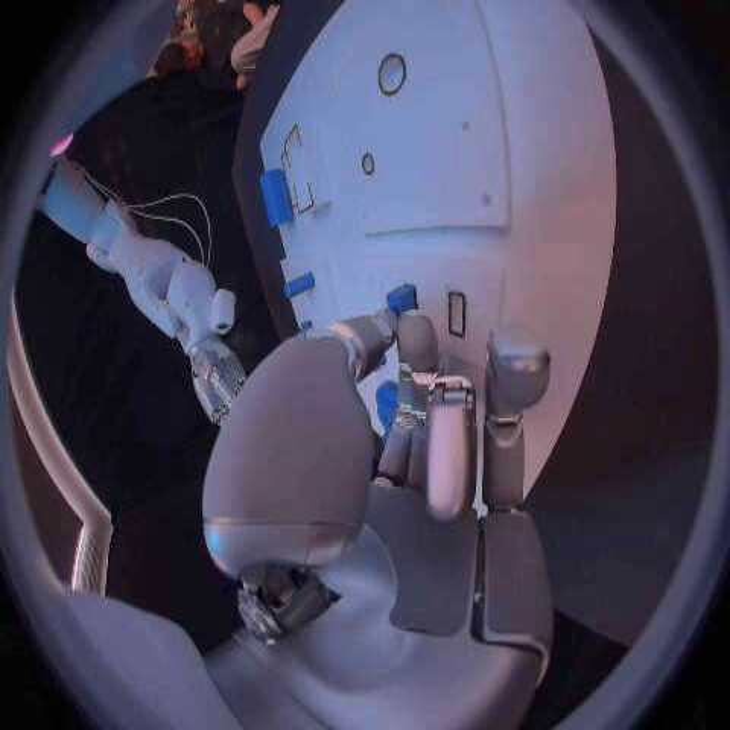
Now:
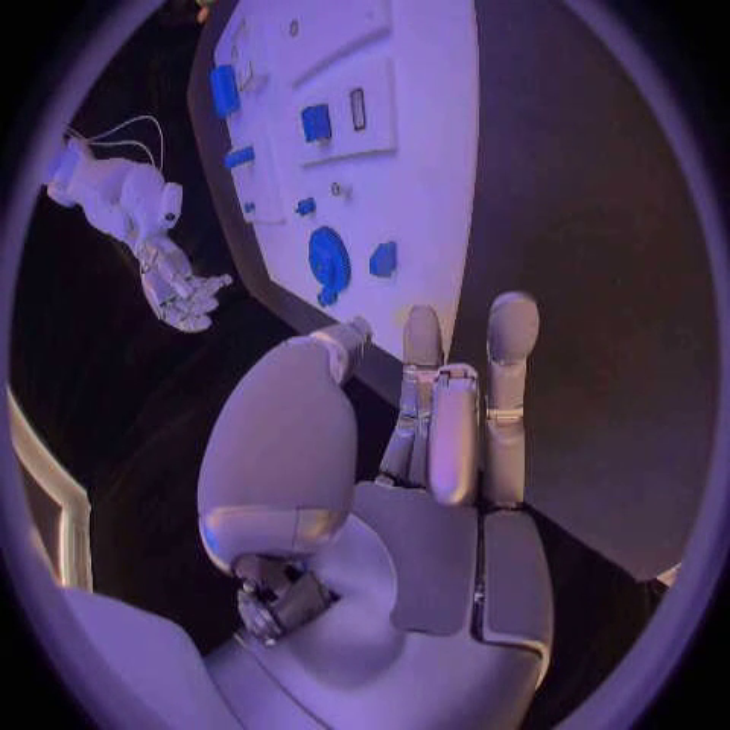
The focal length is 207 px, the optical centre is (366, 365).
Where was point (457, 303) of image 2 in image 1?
[526, 490]
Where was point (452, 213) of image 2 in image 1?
[538, 433]
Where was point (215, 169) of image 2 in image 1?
[263, 257]
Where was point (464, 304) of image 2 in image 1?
[532, 492]
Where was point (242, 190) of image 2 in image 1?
[297, 302]
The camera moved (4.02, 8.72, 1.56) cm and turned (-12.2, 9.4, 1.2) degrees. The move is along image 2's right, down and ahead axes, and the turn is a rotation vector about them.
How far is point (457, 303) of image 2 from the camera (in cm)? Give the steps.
In image 1: (526, 490)
Lens distortion: too large to triangulate
Depth by eye ~ 14.7 cm
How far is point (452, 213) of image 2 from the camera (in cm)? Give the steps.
In image 1: (538, 433)
Lens distortion: too large to triangulate
Depth by eye ~ 11.3 cm
